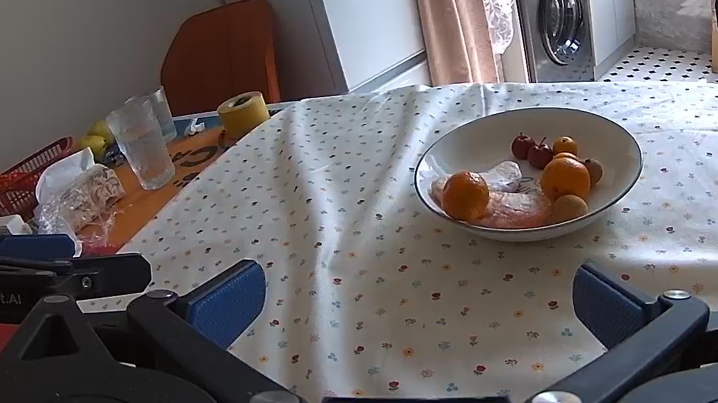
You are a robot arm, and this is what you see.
Input: Sweeping the gripper from the image's right edge toward its left edge, which object does it meet first, the smaller orange fruit at (465,193) or the yellow tape roll?
Output: The smaller orange fruit.
Input: With x increasing toward the image's left edge, which of the yellow tape roll or the smaller orange fruit at (465,193) has the smaller x?
Output: The smaller orange fruit.
Input: In a camera frame with z pointing forward, is the z-offset from the smaller orange fruit at (465,193) to the yellow tape roll positive or negative?
Output: Positive.
